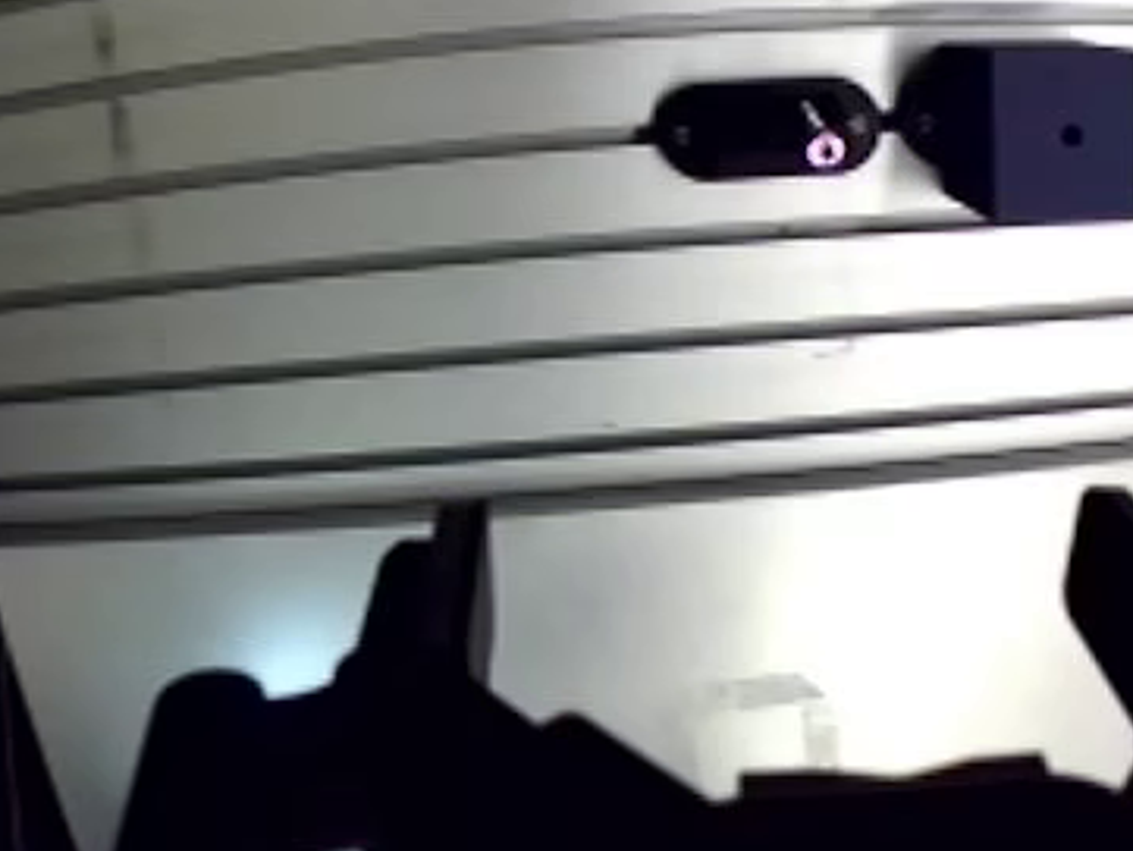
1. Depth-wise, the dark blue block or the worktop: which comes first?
dark blue block
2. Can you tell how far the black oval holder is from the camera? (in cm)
53.1
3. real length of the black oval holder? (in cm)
11.6
